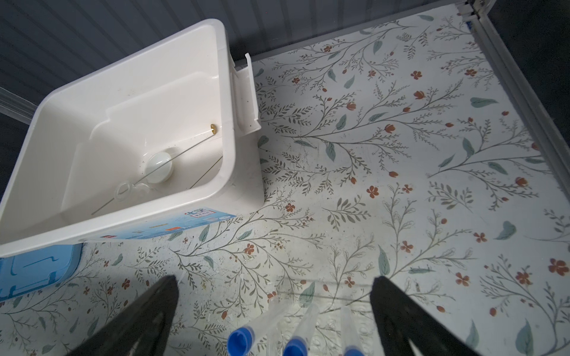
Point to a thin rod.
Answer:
(180, 154)

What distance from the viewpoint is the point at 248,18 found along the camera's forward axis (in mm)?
425

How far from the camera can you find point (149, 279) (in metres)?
0.35

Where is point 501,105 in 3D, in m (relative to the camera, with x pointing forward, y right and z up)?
(0.290, 0.330, 0.092)

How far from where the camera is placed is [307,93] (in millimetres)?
394

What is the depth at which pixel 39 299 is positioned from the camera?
1.320 feet

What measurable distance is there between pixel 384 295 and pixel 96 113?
471 mm

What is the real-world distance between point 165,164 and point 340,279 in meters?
0.37

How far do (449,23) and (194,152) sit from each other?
20.90 inches

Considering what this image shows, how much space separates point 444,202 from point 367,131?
0.468 feet

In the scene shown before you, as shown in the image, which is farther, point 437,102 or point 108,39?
point 108,39

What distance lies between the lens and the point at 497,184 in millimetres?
260

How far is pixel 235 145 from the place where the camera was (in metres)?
0.19

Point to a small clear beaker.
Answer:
(123, 189)

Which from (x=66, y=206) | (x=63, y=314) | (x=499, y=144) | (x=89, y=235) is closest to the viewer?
(x=89, y=235)

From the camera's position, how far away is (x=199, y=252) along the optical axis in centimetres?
34.4

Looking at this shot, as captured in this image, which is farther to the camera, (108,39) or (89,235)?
(108,39)

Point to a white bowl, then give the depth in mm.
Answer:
(158, 166), 406 mm

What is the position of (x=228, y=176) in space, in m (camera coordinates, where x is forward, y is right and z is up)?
(0.177, -0.041, -0.003)

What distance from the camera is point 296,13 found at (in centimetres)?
42.0
